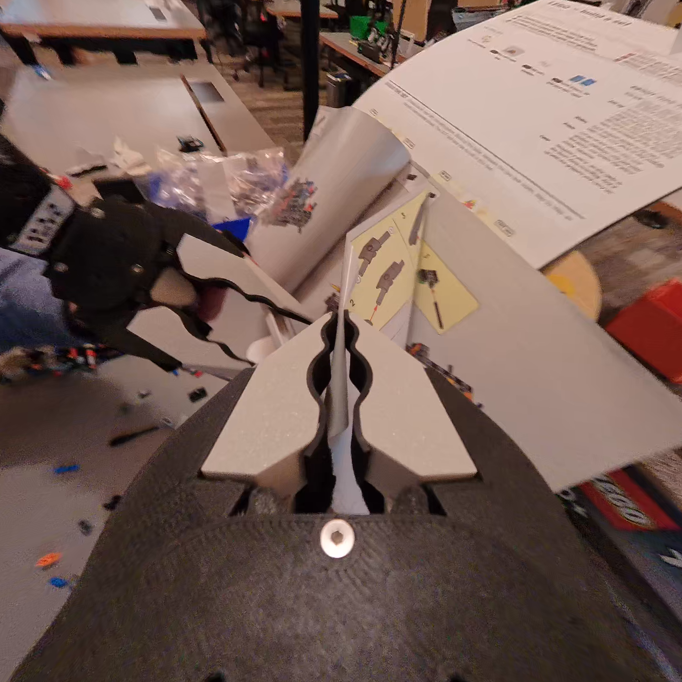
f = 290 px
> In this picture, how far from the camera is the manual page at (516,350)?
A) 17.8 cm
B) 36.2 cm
A) 17.8 cm
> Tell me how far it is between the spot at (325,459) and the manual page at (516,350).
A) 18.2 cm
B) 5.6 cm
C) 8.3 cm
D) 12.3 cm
A) 18.2 cm
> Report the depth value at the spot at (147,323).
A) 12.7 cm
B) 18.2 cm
B) 18.2 cm
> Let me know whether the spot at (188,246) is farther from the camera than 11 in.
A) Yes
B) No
B) No
